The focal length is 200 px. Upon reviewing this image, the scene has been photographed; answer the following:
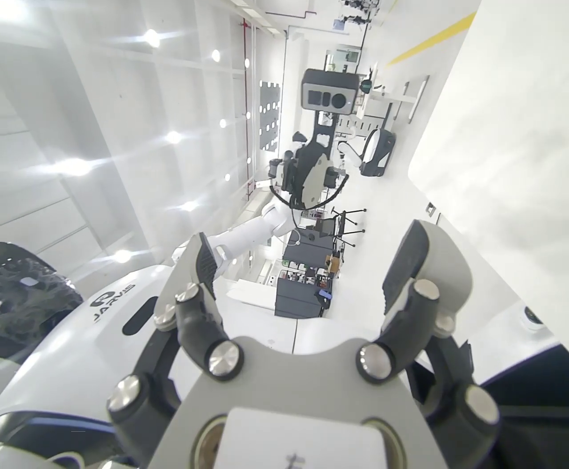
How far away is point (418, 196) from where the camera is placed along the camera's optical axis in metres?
1.897

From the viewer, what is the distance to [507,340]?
530mm

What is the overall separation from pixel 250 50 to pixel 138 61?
13.364 feet

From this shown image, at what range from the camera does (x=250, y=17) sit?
6041 mm

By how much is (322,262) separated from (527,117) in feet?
16.584

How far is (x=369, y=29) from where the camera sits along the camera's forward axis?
566.6cm

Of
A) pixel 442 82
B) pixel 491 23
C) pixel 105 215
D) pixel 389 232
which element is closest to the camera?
pixel 491 23

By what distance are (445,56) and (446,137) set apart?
2.221m

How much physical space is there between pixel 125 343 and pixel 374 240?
2863 millimetres

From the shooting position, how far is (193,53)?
4.911 m

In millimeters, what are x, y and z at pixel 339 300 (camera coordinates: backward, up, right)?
(-4163, -1715, 802)

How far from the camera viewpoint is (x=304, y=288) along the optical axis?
17.446 feet

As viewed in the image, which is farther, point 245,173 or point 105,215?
point 245,173

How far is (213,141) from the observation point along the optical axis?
19.595 ft

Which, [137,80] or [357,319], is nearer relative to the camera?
[357,319]

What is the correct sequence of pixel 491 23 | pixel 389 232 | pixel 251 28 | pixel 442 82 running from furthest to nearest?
pixel 251 28, pixel 389 232, pixel 442 82, pixel 491 23

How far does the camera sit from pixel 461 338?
109.6cm

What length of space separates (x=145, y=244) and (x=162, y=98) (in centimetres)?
331.5

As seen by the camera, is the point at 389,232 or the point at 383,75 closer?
the point at 389,232

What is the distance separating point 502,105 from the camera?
32.8cm

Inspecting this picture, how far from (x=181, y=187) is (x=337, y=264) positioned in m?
4.548

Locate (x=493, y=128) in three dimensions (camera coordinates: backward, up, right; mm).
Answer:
(-337, 155, 326)

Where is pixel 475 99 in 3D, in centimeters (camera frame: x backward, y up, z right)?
(-39.4, 23.8, 34.6)
